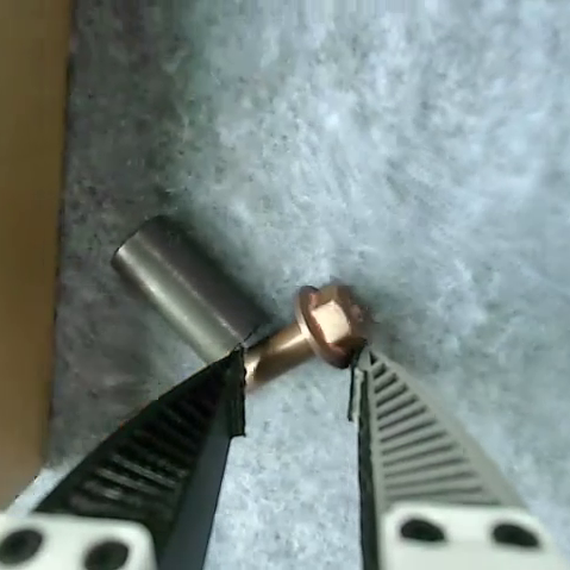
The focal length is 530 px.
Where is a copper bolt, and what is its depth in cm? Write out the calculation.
Position in the image: (326, 330)
Endpoints: (258, 342), (365, 317)
Span in the image = sqrt((365 - 258)^2 + (342 - 317)^2) = 110 px
Real span ≈ 2.7 cm
Depth = focal length * real span / span in the image = 530 * 2.7 / 110 = 13.0 cm
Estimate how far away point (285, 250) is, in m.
0.13
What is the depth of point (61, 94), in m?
0.12
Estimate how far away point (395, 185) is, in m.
0.12
